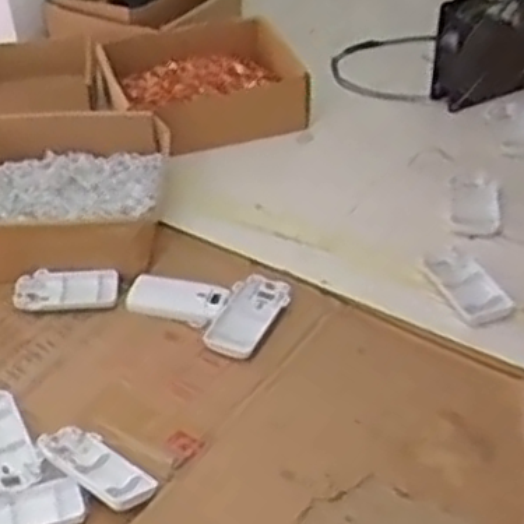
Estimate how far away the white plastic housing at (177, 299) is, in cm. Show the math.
Opposite edges: (130, 287), (220, 310)
Real size ≈ 8.5 cm
Apparent size = √((220 - 130)² + (310 - 287)²) = 93 px
Focal length ≈ 930 px
Depth = focal length × real size / apparent size = 930 × 8.5 / 93 = 85.0 cm
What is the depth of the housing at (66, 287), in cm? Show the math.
Opposite edges: (13, 290), (118, 290)
Real size ≈ 9.8 cm
Apparent size = 118 - 13 = 105 px
Depth = focal length × real size / apparent size = 930 × 9.8 / 105 = 86.8 cm
